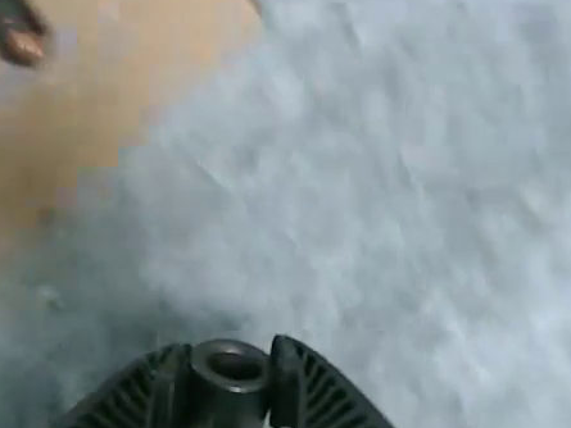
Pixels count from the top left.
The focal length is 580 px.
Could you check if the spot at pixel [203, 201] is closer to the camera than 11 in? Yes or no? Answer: Yes
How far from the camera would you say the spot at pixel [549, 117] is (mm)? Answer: It's roughly 156 mm from the lens.
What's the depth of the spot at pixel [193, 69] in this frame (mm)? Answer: It's about 177 mm away.
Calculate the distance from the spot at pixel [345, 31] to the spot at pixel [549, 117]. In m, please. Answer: About 0.060 m apart.
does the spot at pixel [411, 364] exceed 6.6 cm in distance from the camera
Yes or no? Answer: Yes
